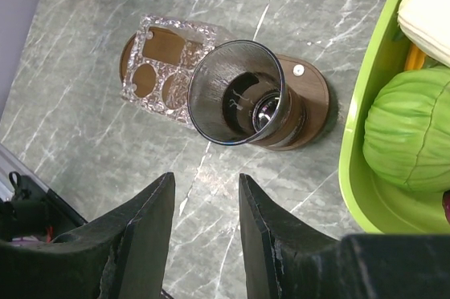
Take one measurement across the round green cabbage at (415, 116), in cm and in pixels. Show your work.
Actual size ≈ 8.9 cm
Edge pixels: (415, 70), (415, 191)
Apparent size = 191 - 70 = 121 px
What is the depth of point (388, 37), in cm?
25.0
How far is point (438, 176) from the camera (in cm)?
21.9
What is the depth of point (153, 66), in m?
0.324
